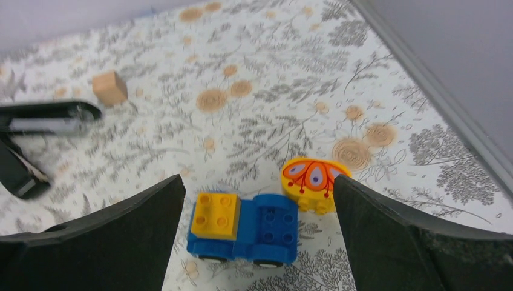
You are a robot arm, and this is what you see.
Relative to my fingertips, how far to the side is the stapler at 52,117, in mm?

Left 255 millimeters.

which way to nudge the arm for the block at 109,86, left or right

Left.

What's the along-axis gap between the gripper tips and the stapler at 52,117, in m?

Around 0.152 meters.

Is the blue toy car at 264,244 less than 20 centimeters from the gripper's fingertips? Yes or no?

Yes.

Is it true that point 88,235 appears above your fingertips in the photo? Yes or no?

No.

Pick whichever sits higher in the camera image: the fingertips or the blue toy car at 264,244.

The fingertips.

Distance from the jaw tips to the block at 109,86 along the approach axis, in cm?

Around 18.9 centimeters.

